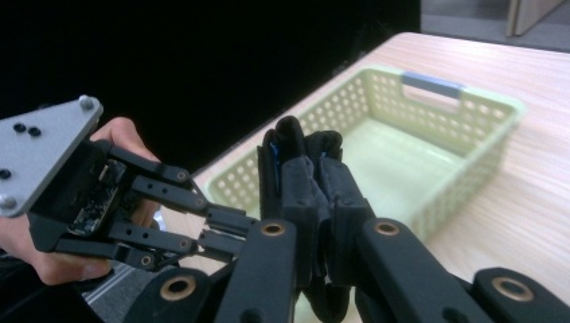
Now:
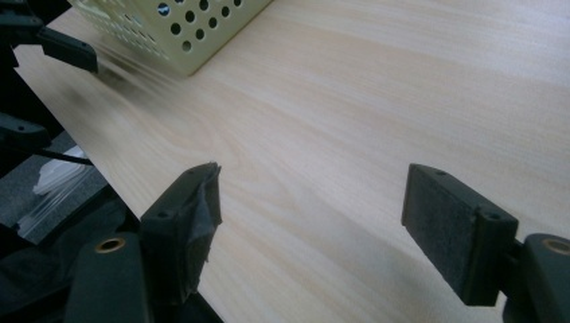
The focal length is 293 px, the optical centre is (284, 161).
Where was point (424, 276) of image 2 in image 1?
out of view
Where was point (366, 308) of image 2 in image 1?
out of view
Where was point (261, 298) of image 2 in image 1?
out of view
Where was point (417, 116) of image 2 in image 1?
out of view
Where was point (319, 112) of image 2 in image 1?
out of view
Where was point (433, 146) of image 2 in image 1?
out of view
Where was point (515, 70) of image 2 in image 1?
out of view
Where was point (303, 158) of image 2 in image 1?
out of view
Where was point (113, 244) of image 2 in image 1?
on the gripper
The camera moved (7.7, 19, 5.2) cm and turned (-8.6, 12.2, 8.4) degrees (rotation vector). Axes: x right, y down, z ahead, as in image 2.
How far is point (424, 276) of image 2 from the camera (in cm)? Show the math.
Same point in image 1: out of view, so can't triangulate
Depth by eye: about 12.0 cm
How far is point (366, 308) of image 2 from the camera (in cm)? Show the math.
Same point in image 1: out of view, so can't triangulate
Depth by eye: about 12.0 cm
